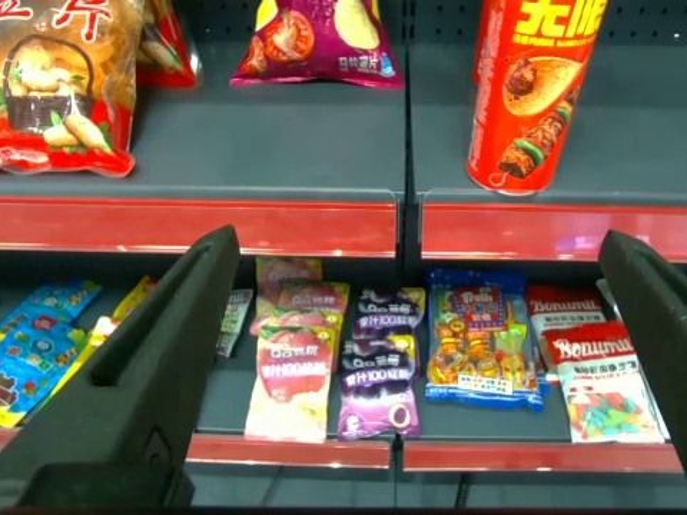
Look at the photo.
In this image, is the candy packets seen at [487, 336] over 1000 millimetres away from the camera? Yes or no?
no
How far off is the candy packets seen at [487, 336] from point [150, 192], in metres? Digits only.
0.505
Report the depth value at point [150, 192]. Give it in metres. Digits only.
0.339
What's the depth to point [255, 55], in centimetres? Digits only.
45.2
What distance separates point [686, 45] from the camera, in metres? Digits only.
0.492
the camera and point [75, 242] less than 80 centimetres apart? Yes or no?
yes
